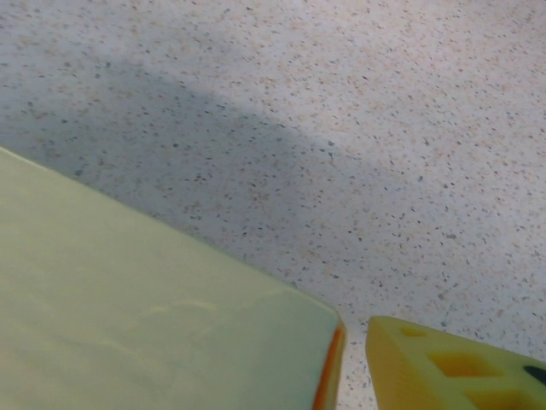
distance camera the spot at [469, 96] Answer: ~280 mm
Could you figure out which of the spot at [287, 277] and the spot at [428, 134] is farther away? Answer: the spot at [428, 134]
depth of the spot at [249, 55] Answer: ~258 mm
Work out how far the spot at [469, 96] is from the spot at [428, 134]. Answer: ~59 mm
